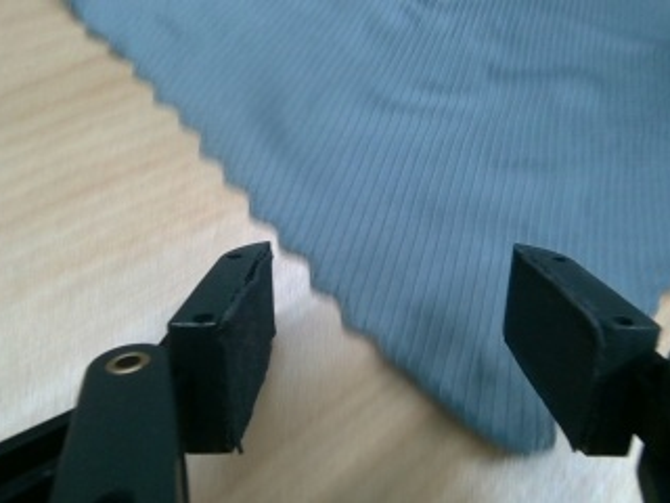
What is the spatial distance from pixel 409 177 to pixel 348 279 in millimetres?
42

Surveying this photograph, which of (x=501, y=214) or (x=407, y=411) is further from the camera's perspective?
(x=501, y=214)

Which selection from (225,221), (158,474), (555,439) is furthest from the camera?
(225,221)

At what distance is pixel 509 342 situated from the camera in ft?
0.312

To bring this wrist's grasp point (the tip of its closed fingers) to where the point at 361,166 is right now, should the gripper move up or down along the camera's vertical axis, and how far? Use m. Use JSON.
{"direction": "up", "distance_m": 0.034}

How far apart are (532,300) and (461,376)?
0.034m

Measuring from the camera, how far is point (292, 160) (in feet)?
0.457

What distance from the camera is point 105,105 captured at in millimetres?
144

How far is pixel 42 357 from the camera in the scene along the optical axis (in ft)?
0.335

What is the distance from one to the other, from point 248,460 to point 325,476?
1.7cm

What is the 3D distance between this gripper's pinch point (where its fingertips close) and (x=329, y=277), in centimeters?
1.5

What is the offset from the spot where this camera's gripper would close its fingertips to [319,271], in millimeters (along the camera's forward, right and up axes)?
(7, -17, 2)

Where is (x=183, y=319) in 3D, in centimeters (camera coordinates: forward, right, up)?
(6.7, -2.2, -1.0)

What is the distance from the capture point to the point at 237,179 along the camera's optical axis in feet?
0.438

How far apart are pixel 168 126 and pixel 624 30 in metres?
0.198

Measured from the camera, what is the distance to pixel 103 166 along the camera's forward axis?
0.131 m

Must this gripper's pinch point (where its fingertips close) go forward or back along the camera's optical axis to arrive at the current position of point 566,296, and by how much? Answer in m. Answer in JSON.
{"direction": "back", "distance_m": 0.040}

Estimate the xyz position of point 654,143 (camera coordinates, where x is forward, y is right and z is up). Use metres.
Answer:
(0.160, 0.116, 0.039)

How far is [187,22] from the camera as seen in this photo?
0.170 m

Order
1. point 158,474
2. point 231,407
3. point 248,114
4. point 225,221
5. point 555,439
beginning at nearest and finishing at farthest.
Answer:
point 158,474, point 231,407, point 555,439, point 225,221, point 248,114

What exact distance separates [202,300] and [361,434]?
0.165 ft

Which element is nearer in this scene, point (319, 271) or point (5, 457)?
point (5, 457)

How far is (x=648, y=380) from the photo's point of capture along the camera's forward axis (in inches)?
2.48

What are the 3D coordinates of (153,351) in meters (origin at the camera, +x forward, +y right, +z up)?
(0.067, -0.026, -0.014)

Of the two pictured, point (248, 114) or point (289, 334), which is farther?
point (248, 114)

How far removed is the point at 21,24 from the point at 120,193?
0.284 ft

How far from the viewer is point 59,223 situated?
12.0 centimetres
